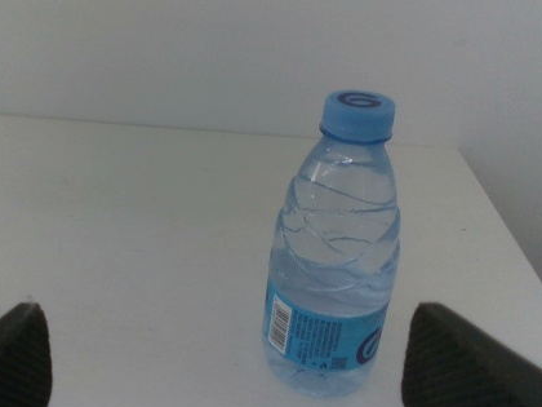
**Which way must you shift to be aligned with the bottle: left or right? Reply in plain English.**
With respect to the fingers, the bottle is located on the right.

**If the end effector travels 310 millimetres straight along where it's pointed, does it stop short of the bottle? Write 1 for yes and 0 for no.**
0

